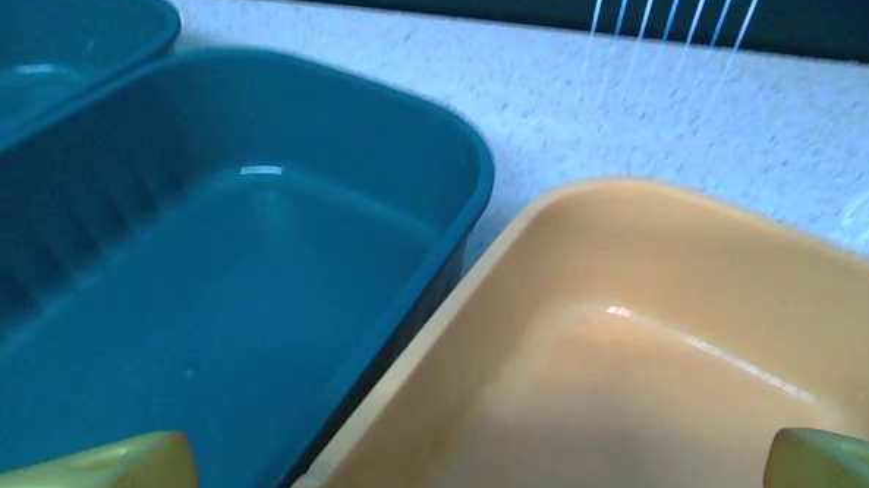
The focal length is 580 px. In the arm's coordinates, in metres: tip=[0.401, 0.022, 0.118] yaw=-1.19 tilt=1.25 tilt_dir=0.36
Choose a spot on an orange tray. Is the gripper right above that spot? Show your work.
Orange tray: pixel (660, 331)
Spot straight below the gripper: below the image
Gap right in the image ≈ 0.082 m
Gap up in the image ≈ 0.102 m
Image right, in the arm's axes = (cos(yaw), sin(yaw)) = (cos(-1.19), sin(-1.19)) = (0.372, -0.928)
Image up, in the arm's axes = (-sin(yaw), cos(yaw)) = (0.928, 0.372)
Move = gap right · image right + gap up · image up = 0.082 · (0.372, -0.928) + 0.102 · (0.928, 0.372) = (0.125, -0.038) m
New position = tip + move = (0.401, 0.022) + (0.125, -0.038) = (0.526, -0.016) m
Length of the move = √(0.125² + (-0.038)²) = 0.131 m
Lined up (within 0.02 m)? 0.131 ≥ 0.02, so no
